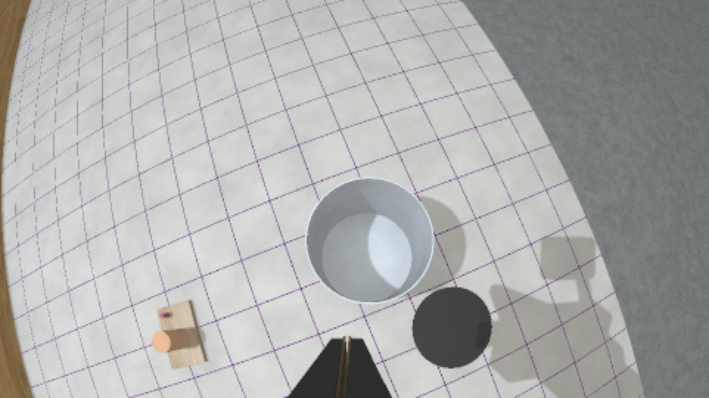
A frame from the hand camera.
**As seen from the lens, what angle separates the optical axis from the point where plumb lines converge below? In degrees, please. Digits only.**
16

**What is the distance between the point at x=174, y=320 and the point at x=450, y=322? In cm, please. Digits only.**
35

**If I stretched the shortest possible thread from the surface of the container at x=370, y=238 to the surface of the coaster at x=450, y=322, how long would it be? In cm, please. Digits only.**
3

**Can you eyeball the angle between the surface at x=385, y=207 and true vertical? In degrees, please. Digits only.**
0

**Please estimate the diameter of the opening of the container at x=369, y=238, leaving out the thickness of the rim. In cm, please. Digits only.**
11

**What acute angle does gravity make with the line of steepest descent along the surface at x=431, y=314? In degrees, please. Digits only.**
90

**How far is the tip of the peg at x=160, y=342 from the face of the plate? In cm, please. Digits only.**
5

